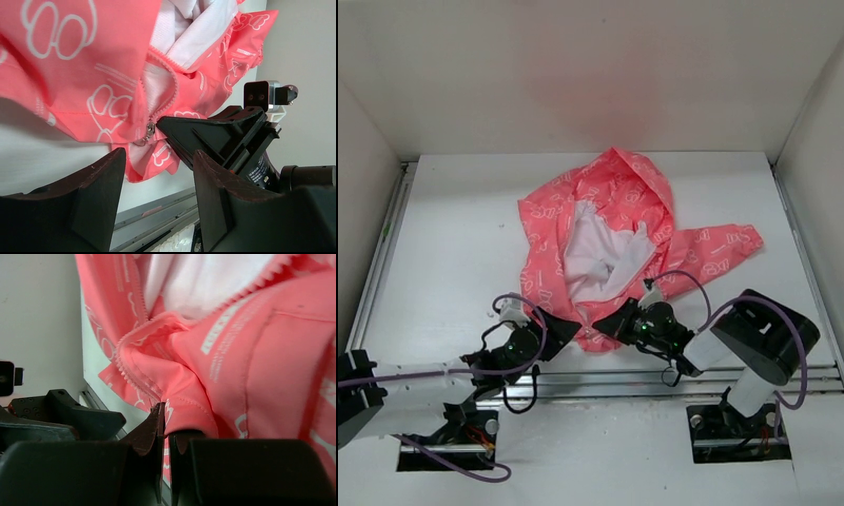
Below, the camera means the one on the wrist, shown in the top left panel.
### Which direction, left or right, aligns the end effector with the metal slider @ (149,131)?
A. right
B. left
B

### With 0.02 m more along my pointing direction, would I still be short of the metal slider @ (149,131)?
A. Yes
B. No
A

